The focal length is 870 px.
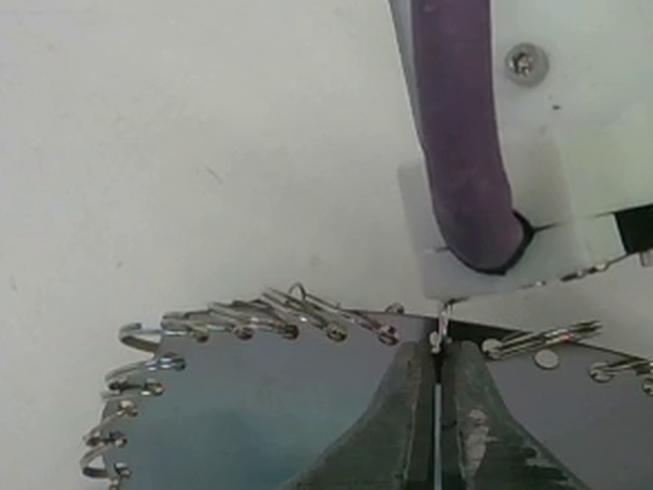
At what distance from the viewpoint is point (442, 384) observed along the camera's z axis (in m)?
0.122

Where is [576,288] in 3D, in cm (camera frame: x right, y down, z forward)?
(7.2, 1.3, 24.3)

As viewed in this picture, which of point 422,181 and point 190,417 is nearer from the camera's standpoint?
point 422,181

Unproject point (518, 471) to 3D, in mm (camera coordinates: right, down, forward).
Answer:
(20, 23, 87)

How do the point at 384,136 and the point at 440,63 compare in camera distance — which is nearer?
the point at 440,63

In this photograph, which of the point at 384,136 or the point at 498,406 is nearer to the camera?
the point at 498,406

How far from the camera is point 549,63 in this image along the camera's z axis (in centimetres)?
11.0

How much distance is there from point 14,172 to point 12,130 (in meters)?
0.016

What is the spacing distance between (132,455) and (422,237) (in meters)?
0.094

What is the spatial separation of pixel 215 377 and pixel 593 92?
0.099 metres

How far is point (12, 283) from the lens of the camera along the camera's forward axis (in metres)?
0.275

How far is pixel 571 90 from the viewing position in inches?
4.30

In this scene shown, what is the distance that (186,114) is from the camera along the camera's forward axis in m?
0.287

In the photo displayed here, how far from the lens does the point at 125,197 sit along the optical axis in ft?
0.916

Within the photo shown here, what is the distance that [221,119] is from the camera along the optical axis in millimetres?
284

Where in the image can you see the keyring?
(284,319)

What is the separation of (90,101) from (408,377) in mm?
204

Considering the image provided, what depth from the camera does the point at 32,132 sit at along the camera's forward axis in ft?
0.965
